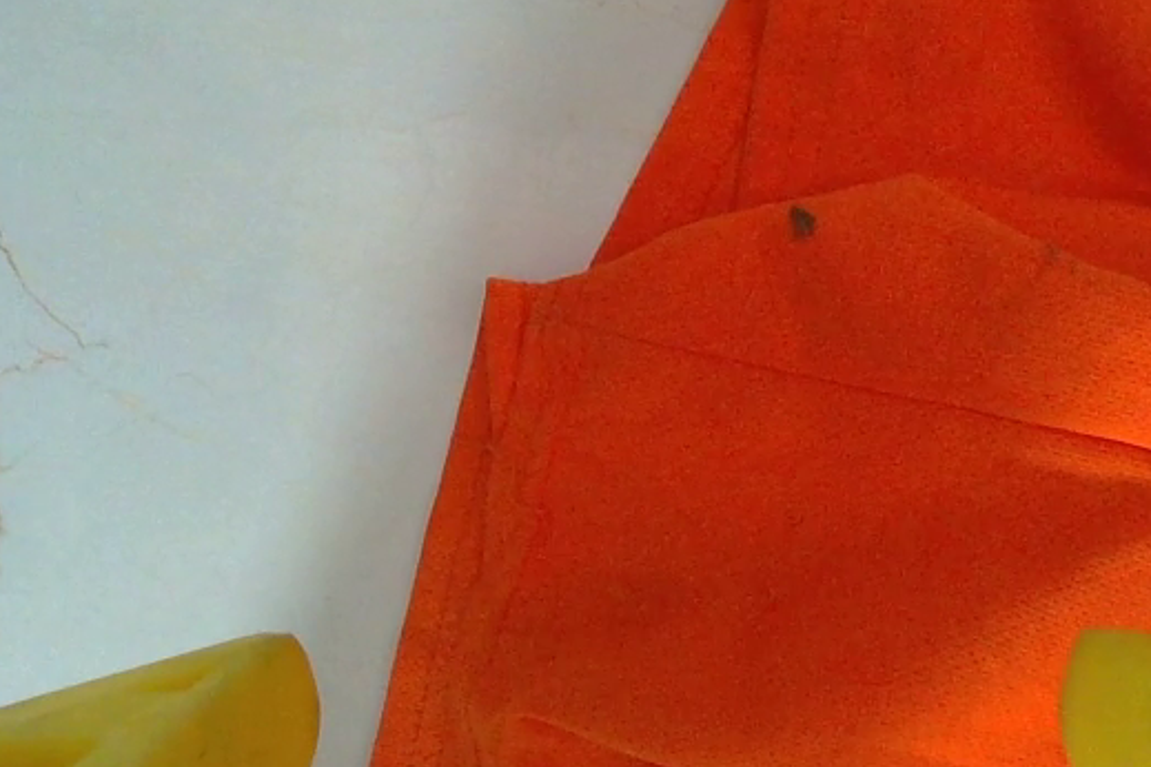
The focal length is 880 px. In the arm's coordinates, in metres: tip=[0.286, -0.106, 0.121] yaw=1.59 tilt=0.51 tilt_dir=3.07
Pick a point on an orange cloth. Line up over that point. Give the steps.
Orange cloth: at (965, 349)
Spot straight below the gripper: (666, 547)
Error right in the image ≈ 0.060 m
Error up in the image ≈ 0.040 m
Image right, in the arm's axes = (cos(yaw), sin(yaw)) = (cos(1.59), sin(1.59)) = (-0.019, 1.000)
Image up, in the arm's axes = (-sin(yaw), cos(yaw)) = (-1.000, -0.019)
Move = error right * image right + error up * image up = 0.060 * (-0.019, 1.000) + 0.040 * (-1.000, -0.019) = (-0.041, 0.059) m
New position = tip + move = (0.286, -0.106) + (-0.041, 0.059) = (0.245, -0.047) m
Distance to move = sqrt((-0.041)^2 + 0.059^2) = 0.072 m
Lined up already (within 0.02 m)? 0.072 >= 0.02, so no
